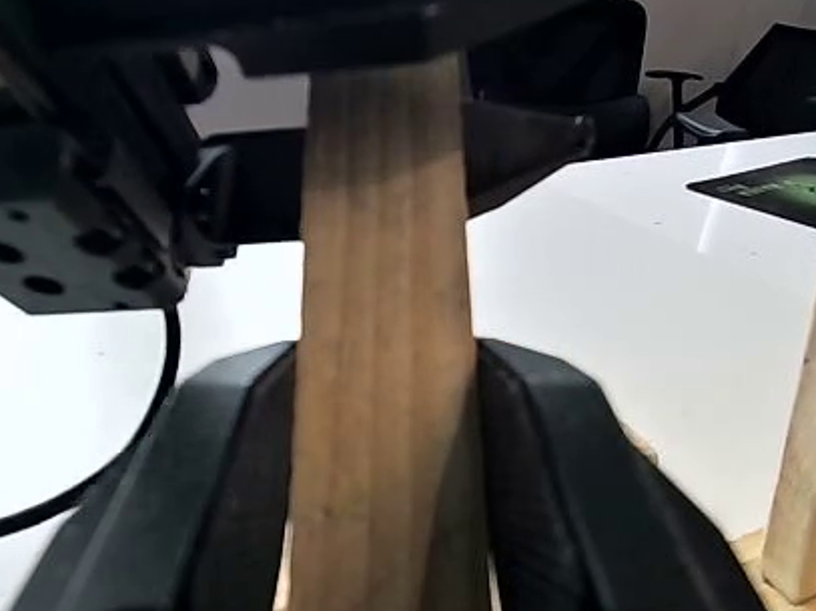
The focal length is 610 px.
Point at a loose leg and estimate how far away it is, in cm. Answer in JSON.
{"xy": [385, 231], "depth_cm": 10.3}
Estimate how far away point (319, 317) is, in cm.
9.7
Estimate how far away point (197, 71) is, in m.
0.13
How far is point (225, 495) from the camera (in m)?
0.06
